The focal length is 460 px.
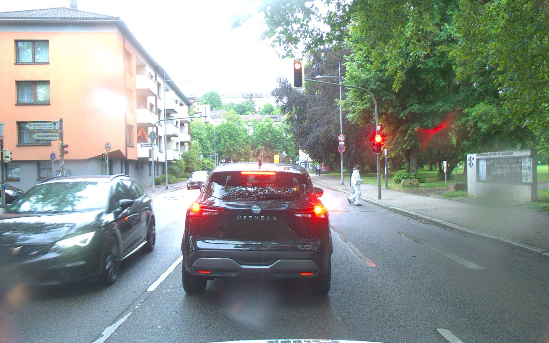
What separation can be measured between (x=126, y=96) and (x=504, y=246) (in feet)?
101

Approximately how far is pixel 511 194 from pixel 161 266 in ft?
48.1

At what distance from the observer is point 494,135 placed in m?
31.2

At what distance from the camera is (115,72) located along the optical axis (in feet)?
109

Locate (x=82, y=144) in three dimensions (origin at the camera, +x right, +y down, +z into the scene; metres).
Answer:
(-14.16, -1.67, 33.21)

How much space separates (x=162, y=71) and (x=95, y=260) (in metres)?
46.5

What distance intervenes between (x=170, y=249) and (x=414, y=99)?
27612 mm

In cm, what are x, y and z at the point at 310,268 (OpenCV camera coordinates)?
(35, 106, 512)

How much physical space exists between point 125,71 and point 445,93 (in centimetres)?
2558

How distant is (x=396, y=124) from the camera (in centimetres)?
3438

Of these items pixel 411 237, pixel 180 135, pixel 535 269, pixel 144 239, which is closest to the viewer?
pixel 535 269

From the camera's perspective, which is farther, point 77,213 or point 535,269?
point 535,269

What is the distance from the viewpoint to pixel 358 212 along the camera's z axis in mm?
16965

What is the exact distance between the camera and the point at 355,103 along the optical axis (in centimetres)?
3441

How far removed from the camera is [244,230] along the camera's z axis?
16.7ft

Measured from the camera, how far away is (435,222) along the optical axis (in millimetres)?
14000

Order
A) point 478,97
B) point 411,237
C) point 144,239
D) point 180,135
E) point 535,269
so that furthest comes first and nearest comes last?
point 180,135 > point 478,97 > point 411,237 > point 144,239 > point 535,269

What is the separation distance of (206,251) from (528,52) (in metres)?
13.2

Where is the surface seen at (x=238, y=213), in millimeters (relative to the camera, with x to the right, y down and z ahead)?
(-437, 466, 4988)

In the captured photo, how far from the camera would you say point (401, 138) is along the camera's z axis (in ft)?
112

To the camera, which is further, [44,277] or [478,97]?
[478,97]

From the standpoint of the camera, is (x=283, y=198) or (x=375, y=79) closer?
(x=283, y=198)

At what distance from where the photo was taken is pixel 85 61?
3320 centimetres
